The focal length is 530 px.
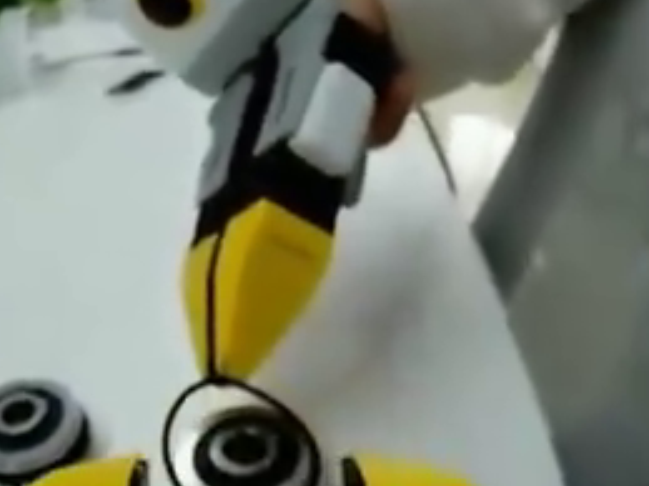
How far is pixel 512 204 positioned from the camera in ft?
0.99

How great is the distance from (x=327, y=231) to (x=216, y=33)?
0.10m

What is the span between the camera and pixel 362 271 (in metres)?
0.27

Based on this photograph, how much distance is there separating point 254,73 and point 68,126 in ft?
1.25

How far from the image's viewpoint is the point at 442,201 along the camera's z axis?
0.34 m

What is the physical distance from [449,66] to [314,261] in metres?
0.14

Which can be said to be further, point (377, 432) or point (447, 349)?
point (447, 349)

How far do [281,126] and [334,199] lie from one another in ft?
0.09

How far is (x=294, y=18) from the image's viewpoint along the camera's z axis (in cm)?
18.8

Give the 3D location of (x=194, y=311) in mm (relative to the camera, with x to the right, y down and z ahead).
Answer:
(-40, 21, 160)

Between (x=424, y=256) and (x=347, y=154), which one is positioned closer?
(x=347, y=154)

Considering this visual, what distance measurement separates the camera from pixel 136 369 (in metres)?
0.20

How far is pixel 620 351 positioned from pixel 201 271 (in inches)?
7.42

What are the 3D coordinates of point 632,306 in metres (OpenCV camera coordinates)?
(0.144, 0.031, 0.218)

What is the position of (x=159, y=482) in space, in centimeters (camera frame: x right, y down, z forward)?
(-5.1, 7.9, 15.5)

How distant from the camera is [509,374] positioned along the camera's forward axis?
0.660ft

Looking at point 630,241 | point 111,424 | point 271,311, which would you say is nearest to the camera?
point 271,311

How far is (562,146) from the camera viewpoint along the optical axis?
0.27 meters

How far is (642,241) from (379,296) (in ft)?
0.43

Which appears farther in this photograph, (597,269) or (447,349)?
(597,269)

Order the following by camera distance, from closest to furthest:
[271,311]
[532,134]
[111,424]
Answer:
1. [271,311]
2. [111,424]
3. [532,134]

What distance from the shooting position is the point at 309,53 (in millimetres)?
170

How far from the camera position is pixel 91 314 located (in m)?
0.23
